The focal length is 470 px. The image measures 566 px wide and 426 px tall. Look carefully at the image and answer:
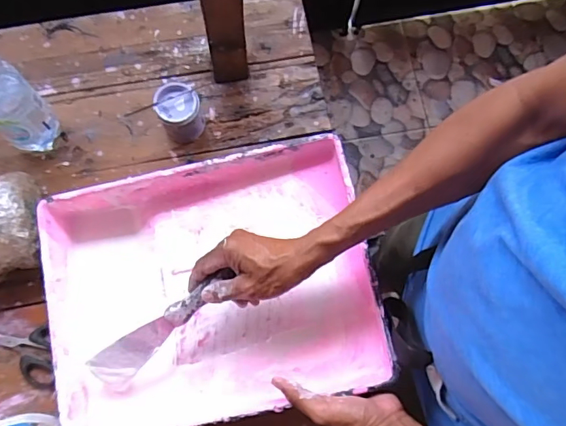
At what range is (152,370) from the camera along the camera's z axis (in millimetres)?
539

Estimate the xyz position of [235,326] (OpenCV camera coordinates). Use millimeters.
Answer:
(-54, 130, 535)

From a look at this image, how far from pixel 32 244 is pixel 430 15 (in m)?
1.460

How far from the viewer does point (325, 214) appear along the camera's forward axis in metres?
0.549

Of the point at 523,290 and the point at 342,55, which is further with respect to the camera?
the point at 342,55

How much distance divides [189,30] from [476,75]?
3.802ft

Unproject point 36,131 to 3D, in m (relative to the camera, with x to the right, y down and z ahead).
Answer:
(-0.308, -0.102, 0.584)

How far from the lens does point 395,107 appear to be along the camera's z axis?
150.3 cm

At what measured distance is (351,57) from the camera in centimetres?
154.8

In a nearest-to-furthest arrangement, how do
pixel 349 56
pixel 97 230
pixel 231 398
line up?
pixel 231 398, pixel 97 230, pixel 349 56

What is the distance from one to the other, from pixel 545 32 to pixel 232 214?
5.065 ft

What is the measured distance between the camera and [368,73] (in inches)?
60.51

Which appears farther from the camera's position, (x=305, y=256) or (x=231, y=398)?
(x=231, y=398)

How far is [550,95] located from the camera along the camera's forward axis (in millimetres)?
363

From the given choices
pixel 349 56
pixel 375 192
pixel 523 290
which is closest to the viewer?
pixel 523 290

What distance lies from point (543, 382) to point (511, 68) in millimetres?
1524

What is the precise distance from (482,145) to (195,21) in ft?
1.584

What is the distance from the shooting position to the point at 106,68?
67.3cm

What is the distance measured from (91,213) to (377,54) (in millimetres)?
1219

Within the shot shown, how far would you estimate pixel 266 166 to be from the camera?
0.564 m

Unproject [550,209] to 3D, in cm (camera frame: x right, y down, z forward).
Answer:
(18.0, -0.3, 31.8)

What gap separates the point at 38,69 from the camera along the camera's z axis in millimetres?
667
